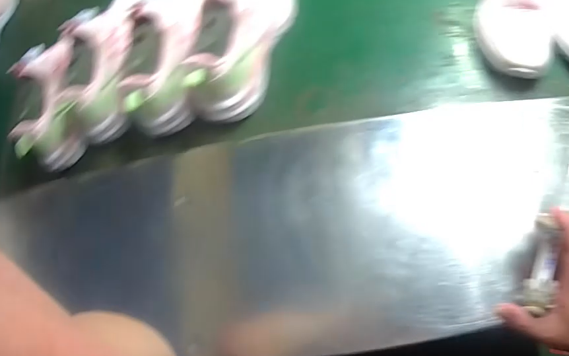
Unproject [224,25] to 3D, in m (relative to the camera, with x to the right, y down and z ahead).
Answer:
(-0.072, -0.161, 0.414)

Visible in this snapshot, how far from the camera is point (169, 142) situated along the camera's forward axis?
20.10 inches

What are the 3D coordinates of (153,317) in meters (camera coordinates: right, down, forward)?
(-0.152, 0.146, 0.415)

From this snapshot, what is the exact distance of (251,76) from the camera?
0.465m

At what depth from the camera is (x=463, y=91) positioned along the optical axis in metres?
0.433

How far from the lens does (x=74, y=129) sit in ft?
1.655

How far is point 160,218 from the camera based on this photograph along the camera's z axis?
17.93 inches

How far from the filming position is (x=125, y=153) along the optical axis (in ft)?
1.716

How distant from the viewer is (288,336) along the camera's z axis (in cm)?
37.4

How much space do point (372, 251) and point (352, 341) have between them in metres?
0.089

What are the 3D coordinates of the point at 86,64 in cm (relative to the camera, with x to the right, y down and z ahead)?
(-25.2, -13.7, 44.7)

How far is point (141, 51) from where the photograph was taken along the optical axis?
42.8cm

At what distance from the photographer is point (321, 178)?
41.3cm
